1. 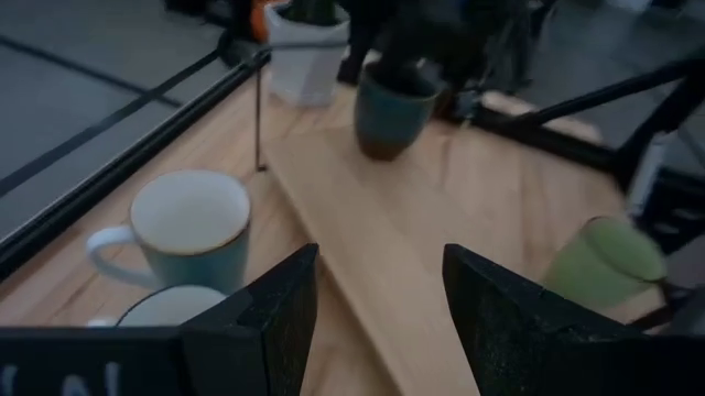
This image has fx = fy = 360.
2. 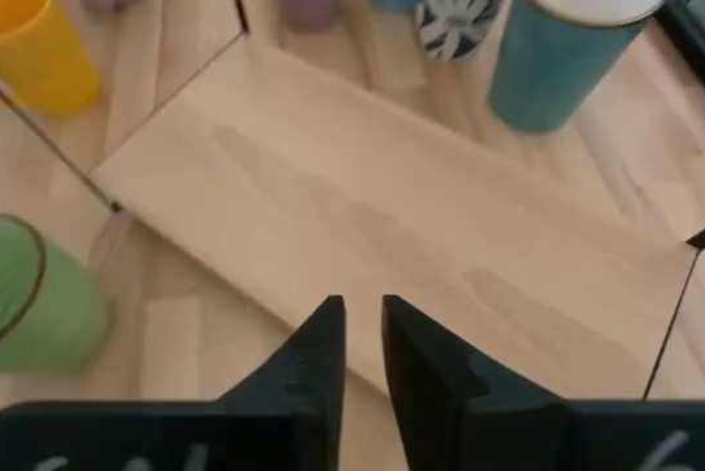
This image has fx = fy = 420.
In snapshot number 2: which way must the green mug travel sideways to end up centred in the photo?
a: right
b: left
a: right
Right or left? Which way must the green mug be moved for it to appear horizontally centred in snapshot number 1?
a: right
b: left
b: left
